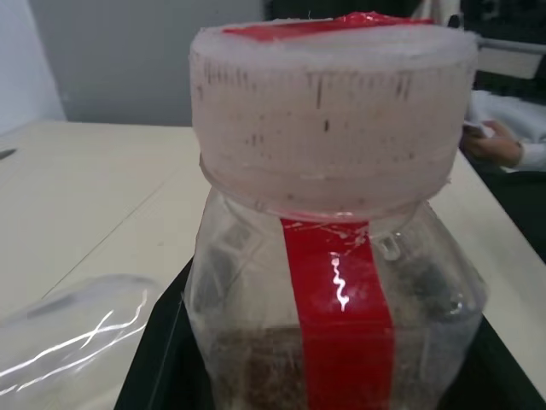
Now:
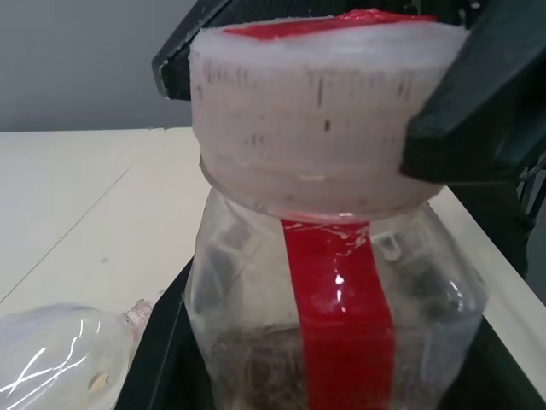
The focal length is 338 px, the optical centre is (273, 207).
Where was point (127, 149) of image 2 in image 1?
[182, 146]
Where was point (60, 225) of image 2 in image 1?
[121, 209]
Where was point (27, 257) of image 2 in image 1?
[92, 234]
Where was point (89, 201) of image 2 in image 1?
[146, 190]
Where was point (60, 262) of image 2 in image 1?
[120, 242]
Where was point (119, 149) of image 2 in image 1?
[175, 144]
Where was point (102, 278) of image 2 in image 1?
[156, 259]
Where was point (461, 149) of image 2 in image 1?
moved
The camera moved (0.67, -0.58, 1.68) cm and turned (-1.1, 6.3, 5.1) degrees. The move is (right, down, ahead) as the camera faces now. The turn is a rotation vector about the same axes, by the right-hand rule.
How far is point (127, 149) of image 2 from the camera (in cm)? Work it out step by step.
Match in image 1: (182, 146)
Lens distortion: small
Without the rotation = (182, 146) rotated by (1.1, -6.3, -5.1) degrees = (135, 147)
Disparity in x = 135 - 127 = 8 px, too small to triangulate
Depth ≈ 50.7 cm
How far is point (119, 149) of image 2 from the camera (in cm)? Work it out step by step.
Match in image 1: (175, 144)
Lens distortion: small
Without the rotation = (175, 144) rotated by (1.1, -6.3, -5.1) degrees = (127, 146)
Disparity in x = 127 - 119 = 8 px, too small to triangulate
Depth ≈ 51.2 cm
